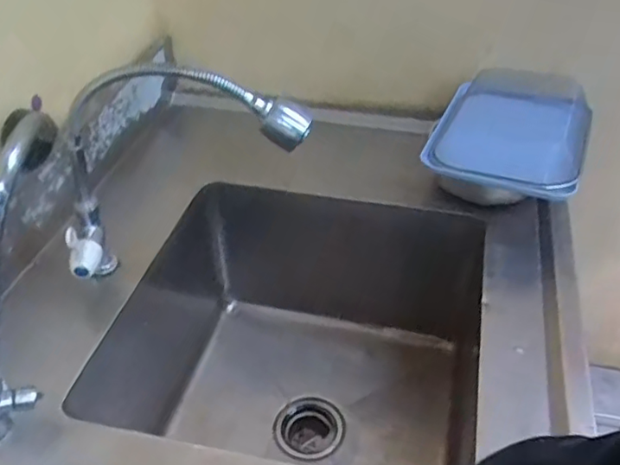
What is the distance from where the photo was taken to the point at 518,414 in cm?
69.7

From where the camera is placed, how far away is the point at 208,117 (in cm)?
117.5

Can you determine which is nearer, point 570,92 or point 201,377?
point 570,92

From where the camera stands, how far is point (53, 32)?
1354 mm

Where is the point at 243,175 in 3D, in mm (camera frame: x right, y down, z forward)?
(-129, -111, 1188)

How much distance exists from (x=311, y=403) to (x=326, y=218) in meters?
0.31

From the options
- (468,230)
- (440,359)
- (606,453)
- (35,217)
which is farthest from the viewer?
(440,359)

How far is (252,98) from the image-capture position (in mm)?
659

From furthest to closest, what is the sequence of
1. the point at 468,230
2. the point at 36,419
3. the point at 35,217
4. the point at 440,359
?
the point at 440,359 > the point at 468,230 > the point at 35,217 > the point at 36,419

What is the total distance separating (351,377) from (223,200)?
372 millimetres

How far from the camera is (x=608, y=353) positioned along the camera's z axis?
4.543 ft

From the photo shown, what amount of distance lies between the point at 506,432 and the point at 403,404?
0.34m

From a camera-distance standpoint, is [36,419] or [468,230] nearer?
[36,419]

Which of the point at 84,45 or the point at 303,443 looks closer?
the point at 303,443

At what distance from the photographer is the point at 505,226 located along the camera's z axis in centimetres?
92.1

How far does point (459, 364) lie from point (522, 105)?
47.0cm

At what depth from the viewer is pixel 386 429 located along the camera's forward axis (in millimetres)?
982

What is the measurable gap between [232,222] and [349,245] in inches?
8.23

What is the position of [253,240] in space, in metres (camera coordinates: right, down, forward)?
(-0.100, 0.015, 1.093)

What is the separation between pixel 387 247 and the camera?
1044 millimetres

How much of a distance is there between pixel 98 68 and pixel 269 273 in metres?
0.66

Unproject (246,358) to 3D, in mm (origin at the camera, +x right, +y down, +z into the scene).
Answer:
(-116, 229, 1116)

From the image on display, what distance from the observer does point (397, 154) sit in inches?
42.03
